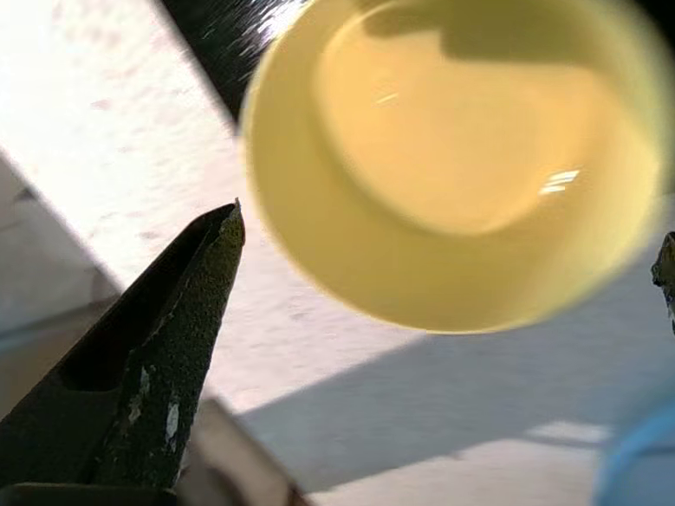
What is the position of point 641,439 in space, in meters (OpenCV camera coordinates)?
(0.167, 0.103, 0.292)

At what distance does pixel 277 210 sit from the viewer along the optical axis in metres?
0.20

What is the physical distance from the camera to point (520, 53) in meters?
0.19

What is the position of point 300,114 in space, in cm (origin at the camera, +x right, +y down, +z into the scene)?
(-1.3, -5.1, 21.0)

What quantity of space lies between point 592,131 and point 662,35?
4.2 centimetres

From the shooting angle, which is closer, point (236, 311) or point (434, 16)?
point (434, 16)

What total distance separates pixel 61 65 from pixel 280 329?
0.15m

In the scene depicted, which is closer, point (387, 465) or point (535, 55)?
point (535, 55)

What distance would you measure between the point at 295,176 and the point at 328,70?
0.04 meters

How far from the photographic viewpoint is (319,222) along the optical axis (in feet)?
0.70

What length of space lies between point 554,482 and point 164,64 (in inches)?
12.93

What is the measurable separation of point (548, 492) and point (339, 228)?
0.848ft

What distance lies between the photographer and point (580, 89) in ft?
0.64

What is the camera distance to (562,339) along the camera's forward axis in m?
0.28

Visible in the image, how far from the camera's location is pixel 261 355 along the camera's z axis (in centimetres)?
31.4

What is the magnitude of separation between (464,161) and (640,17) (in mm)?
80

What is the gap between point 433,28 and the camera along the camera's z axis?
0.642 feet

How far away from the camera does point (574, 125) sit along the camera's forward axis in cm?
20.0

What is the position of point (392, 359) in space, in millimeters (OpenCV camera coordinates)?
(30, 58, 306)

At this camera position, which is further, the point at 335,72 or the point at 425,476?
the point at 425,476

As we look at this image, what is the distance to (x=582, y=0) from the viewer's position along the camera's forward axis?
0.17m
